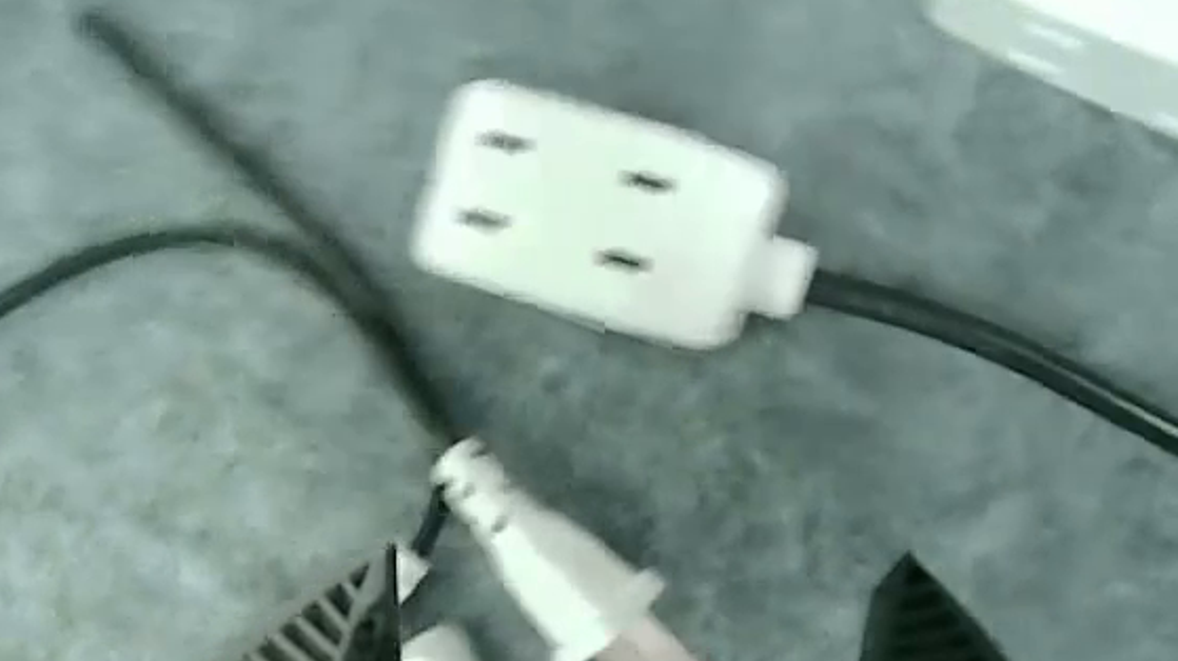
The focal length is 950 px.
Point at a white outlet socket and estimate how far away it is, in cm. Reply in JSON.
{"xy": [599, 215], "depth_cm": 13.9}
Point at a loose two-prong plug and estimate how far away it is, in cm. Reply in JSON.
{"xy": [567, 592], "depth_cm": 14.0}
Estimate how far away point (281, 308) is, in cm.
17.2
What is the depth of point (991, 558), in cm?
14.7
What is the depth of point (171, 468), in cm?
17.7
